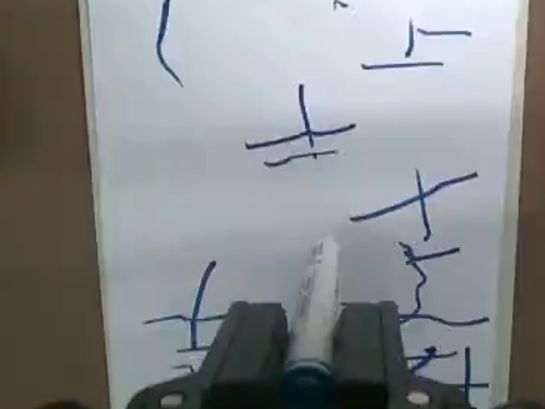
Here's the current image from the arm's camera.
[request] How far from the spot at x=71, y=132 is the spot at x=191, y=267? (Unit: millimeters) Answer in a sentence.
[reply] A string stretched from the spot at x=191, y=267 to the spot at x=71, y=132 would measure 94 mm.
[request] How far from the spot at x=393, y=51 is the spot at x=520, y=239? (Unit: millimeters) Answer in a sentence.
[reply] A string stretched from the spot at x=520, y=239 to the spot at x=393, y=51 would measure 121 mm.
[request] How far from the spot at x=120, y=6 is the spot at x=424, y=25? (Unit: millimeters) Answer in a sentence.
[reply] A string stretched from the spot at x=424, y=25 to the spot at x=120, y=6 would measure 150 mm.
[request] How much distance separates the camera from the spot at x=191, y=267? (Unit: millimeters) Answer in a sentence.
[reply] The spot at x=191, y=267 has a depth from the camera of 318 mm.
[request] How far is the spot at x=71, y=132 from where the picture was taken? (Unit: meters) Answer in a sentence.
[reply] Looking through the camera, the spot at x=71, y=132 is about 0.310 m away.
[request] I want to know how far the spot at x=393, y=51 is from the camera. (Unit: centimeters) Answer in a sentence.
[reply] Along the camera's viewing axis, the spot at x=393, y=51 is 27.5 cm out.
